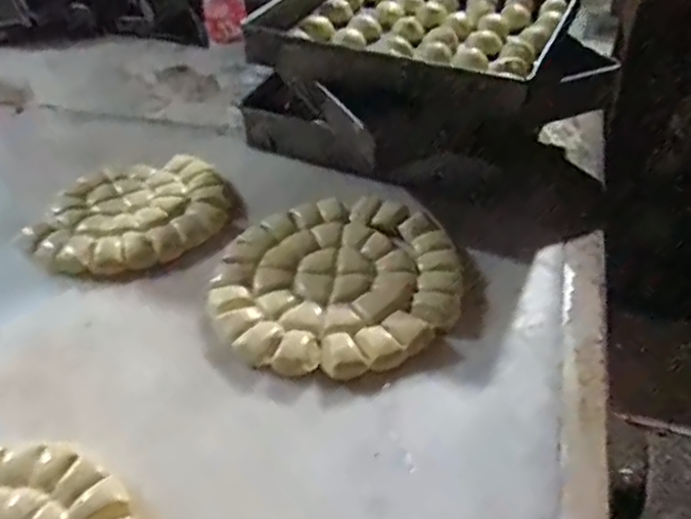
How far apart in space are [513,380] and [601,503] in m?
0.14

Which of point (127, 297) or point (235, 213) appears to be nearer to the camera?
point (127, 297)

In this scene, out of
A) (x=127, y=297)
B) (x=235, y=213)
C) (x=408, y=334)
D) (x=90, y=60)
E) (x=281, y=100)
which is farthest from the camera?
(x=90, y=60)

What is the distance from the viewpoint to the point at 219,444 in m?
0.68

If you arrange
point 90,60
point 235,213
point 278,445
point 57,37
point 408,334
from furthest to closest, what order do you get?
point 57,37 → point 90,60 → point 235,213 → point 408,334 → point 278,445

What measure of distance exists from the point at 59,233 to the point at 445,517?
608 millimetres

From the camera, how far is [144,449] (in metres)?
0.69

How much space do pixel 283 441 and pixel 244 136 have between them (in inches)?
22.84

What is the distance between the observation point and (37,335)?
80.8cm

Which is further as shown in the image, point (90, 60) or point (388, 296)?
point (90, 60)

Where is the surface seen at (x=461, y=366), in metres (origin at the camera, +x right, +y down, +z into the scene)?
(0.123, 0.113, 0.742)

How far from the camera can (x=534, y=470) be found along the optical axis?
65.5 cm

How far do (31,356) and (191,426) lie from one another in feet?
0.74

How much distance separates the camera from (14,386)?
75.7 cm

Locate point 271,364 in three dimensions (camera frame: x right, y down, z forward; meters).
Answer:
(-0.080, 0.113, 0.751)

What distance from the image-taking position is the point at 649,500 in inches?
62.36

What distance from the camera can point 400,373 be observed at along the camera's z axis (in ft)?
2.42

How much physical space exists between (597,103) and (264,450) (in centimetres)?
76.1

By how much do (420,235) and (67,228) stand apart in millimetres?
466

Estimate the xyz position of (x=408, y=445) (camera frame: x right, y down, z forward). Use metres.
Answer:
(0.061, 0.181, 0.679)

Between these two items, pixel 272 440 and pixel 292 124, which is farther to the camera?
pixel 292 124

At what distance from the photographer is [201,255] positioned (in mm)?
897

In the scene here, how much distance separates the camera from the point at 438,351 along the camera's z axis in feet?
2.48
